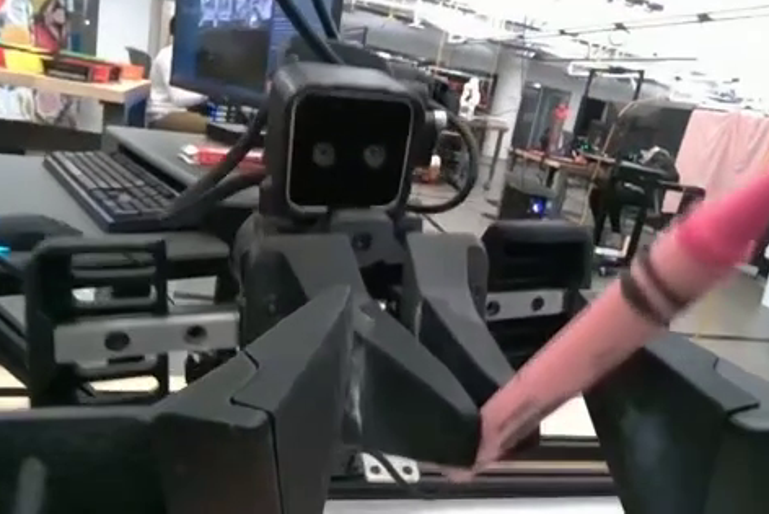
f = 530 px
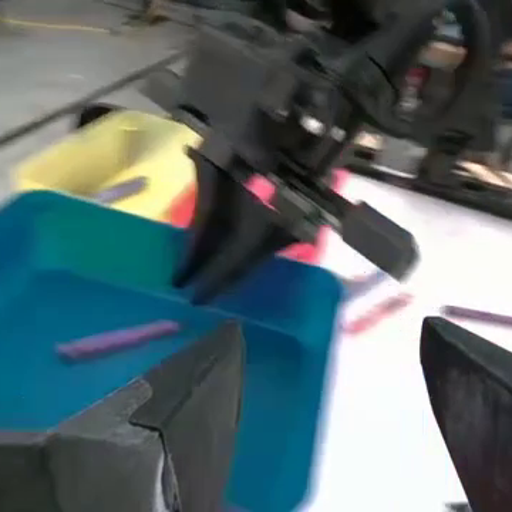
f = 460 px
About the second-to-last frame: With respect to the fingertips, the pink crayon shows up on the right side of the frame.
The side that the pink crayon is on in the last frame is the left.
